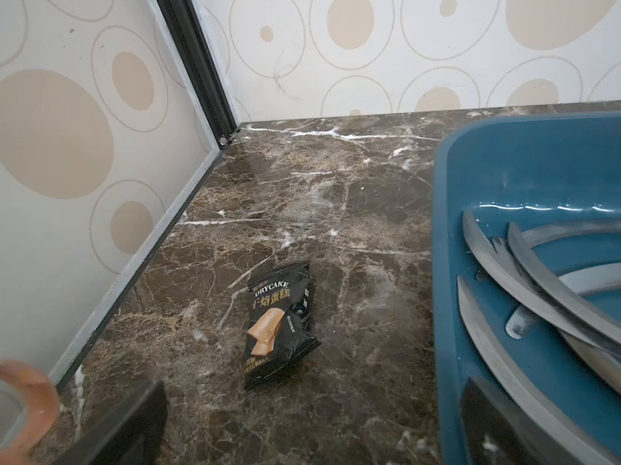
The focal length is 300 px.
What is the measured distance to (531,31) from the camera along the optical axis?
0.33 meters

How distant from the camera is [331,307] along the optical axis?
218 mm

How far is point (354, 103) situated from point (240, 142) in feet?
0.56

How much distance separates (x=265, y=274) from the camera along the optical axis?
24.4cm

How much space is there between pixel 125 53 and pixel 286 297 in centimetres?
32.7

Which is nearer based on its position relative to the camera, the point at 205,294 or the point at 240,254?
the point at 205,294

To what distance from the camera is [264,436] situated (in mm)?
173

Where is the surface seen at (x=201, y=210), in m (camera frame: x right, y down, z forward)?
(-0.116, -0.023, 0.323)

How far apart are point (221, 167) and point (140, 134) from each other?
0.328 ft

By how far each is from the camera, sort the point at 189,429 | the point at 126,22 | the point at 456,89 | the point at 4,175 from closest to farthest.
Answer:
1. the point at 189,429
2. the point at 4,175
3. the point at 126,22
4. the point at 456,89

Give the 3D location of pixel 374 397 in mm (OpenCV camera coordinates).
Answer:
(37, 89, 175)

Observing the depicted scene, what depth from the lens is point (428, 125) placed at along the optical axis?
352mm

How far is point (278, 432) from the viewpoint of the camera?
6.81 inches

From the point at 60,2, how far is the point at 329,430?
396mm

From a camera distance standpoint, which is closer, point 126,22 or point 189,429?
point 189,429

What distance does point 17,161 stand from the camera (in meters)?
0.24

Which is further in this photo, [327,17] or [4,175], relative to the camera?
[327,17]

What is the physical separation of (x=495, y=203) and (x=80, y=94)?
0.39m

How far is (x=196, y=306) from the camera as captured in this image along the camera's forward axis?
0.794ft

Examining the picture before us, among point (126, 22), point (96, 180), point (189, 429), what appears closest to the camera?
point (189, 429)

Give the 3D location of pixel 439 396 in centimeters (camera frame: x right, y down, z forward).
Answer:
(4.5, 5.4, 10.6)

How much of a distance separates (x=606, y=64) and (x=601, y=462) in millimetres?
401

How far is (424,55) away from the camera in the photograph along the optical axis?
0.37 m
